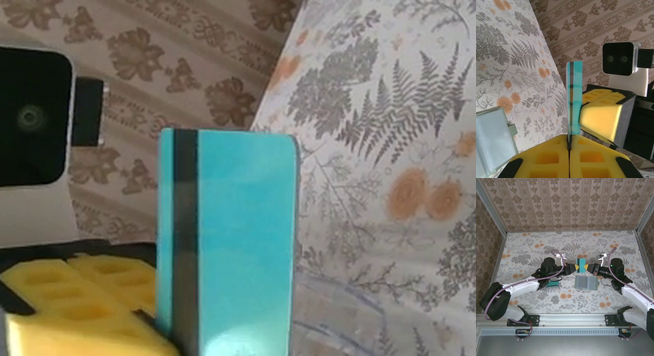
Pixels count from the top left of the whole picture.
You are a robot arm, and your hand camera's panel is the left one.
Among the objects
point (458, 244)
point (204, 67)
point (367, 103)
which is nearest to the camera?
point (458, 244)

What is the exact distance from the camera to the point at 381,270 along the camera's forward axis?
1.372 ft

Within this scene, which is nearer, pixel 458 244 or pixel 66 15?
pixel 458 244

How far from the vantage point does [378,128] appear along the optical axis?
0.498 meters

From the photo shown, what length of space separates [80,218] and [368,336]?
46.0 cm

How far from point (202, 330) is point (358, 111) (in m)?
0.450

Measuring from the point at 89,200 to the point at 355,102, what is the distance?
374 mm

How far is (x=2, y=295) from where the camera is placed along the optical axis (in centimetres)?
13.7

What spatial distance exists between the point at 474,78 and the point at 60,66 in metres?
0.312

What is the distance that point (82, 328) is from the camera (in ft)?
0.411

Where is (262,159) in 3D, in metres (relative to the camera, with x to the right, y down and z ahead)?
(0.004, -0.003, 0.099)

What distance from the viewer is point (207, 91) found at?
0.810 meters

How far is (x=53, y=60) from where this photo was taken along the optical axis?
18.5 centimetres

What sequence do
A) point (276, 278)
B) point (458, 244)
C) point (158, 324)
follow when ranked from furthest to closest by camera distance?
point (458, 244) > point (158, 324) > point (276, 278)

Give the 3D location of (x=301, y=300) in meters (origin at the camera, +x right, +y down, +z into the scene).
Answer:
(0.052, 0.101, 0.497)

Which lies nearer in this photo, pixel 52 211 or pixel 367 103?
pixel 52 211

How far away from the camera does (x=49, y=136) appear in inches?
7.46

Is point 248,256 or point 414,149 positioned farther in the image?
point 414,149

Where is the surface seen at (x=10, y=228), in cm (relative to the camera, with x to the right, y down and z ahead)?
(-6.8, 1.5, 18.7)

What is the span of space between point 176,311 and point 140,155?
0.676 meters

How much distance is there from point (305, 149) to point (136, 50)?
289 millimetres

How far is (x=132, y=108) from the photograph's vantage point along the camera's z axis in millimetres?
777

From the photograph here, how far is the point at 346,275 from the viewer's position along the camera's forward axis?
45.3 cm
